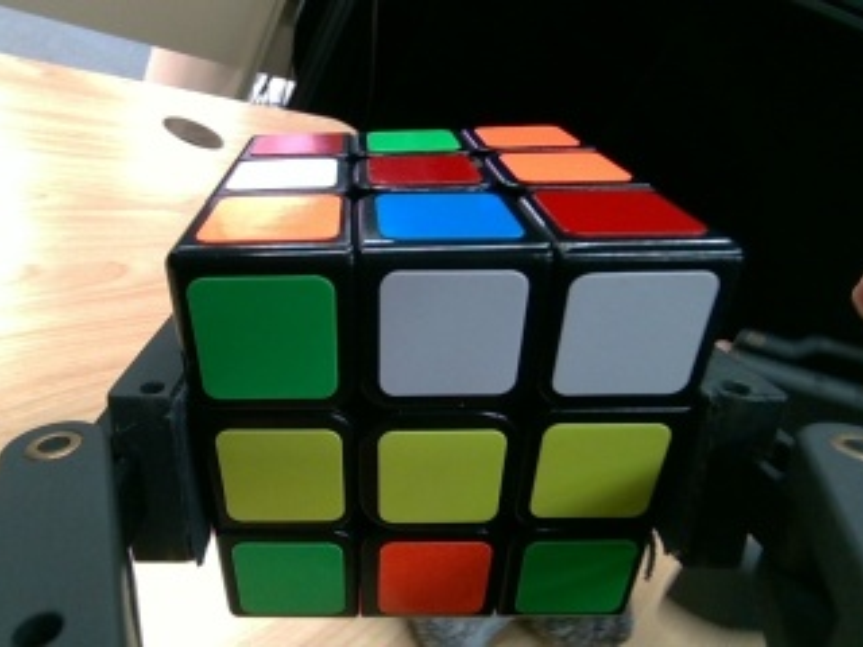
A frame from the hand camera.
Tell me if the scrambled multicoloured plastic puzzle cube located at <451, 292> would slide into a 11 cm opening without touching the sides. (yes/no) Yes
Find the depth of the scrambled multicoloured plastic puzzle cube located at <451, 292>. 68 mm
